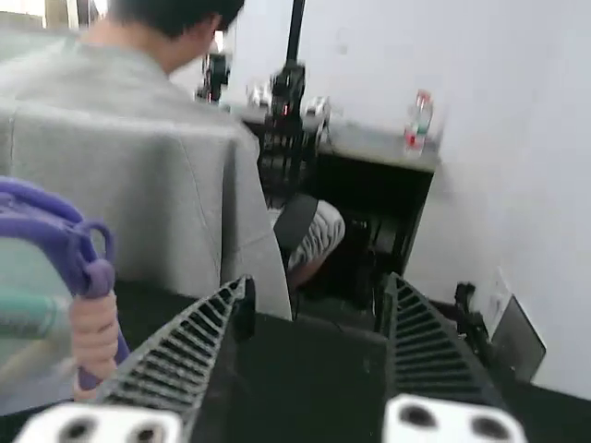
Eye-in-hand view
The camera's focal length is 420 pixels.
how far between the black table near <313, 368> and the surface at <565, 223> about 0.919 meters
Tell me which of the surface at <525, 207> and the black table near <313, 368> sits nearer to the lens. the black table near <313, 368>
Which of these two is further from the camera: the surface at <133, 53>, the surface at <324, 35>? the surface at <324, 35>
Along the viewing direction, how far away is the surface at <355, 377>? about 0.362 meters
